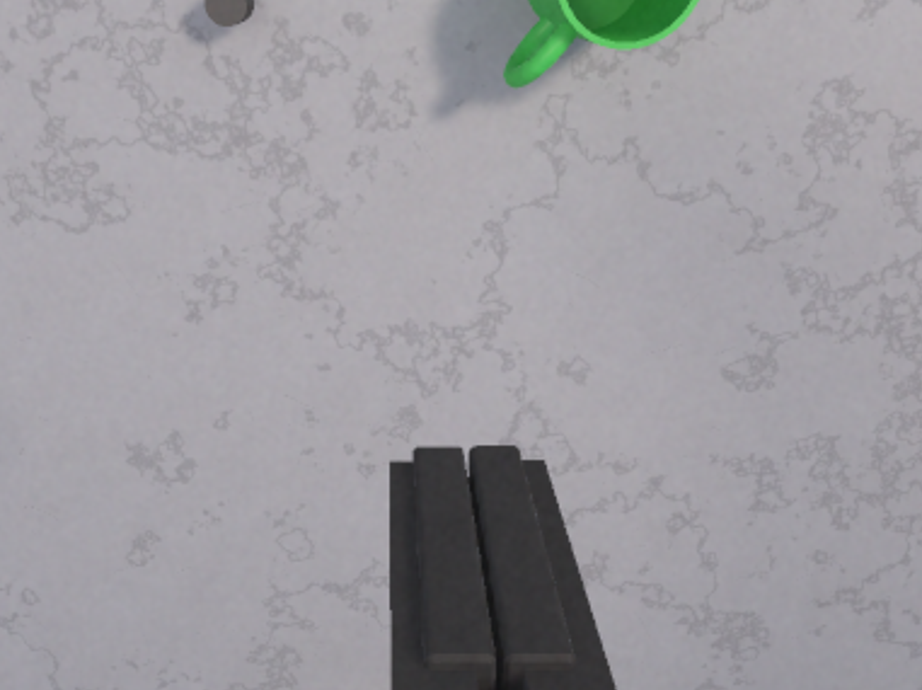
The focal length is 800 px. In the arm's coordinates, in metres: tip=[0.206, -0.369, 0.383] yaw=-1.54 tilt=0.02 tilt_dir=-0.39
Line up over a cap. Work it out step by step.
Cap: pixel (228, 3)
Going straight down, the gripper lands at: (399, 103)
Gap right in the picture: about -0.085 m
Gap up in the picture: about 0.055 m
Picture right, in the arm's axes = (cos(yaw), sin(yaw)) = (cos(-1.54), sin(-1.54)) = (0.031, -1.000)
Picture up, in the arm's axes = (-sin(yaw), cos(yaw)) = (1.000, 0.031)
Move = gap right * picture right + gap up * picture up = -0.085 * (0.031, -1.000) + 0.055 * (1.000, 0.031) = (0.052, 0.087) m
Target = tip + move = (0.206, -0.369) + (0.052, 0.087) = (0.258, -0.282) m
Length of the move = sqrt(0.052^2 + 0.087^2) = 0.101 m
Lined up already (within 0.02 m)? 0.101 >= 0.02, so no
